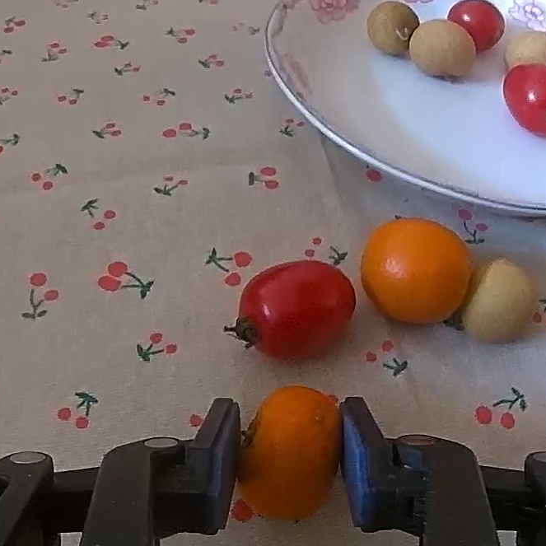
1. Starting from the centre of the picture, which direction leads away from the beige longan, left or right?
left
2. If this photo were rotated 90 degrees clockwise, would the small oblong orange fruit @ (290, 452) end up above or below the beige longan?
above
